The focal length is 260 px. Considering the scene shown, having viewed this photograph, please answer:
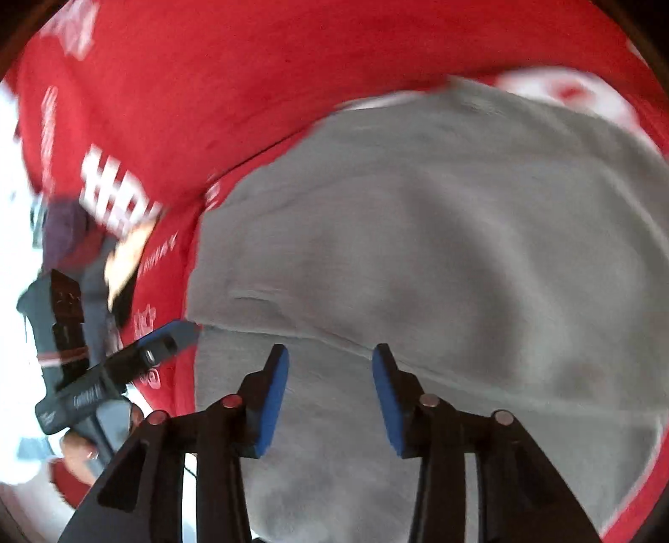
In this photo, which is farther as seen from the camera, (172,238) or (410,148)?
(172,238)

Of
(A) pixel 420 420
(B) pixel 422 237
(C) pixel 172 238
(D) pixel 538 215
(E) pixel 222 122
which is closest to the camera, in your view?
(A) pixel 420 420

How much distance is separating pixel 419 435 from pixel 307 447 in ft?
0.491

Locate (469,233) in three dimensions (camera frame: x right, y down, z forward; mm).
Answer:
(85, -25, 148)

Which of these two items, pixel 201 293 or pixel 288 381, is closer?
pixel 288 381

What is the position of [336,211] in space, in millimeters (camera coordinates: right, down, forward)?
(2, -51, 217)

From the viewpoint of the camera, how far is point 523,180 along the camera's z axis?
0.425 ft

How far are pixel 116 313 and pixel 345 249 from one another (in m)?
0.740

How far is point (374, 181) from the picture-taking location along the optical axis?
203 mm

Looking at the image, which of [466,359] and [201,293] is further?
[201,293]

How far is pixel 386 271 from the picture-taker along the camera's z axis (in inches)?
6.98

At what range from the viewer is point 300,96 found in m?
0.195

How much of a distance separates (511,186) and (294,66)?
0.184 m

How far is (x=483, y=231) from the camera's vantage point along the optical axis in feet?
0.469

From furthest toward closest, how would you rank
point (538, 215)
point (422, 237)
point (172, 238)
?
1. point (172, 238)
2. point (422, 237)
3. point (538, 215)

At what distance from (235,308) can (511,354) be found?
0.778 ft

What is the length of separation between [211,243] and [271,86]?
19.6 centimetres

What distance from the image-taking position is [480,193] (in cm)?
14.8

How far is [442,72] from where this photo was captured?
151 mm

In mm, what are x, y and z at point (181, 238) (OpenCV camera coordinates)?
(-292, -66, 433)

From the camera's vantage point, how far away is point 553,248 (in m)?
0.112

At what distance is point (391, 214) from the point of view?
18.6cm

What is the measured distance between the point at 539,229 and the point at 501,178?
43 millimetres
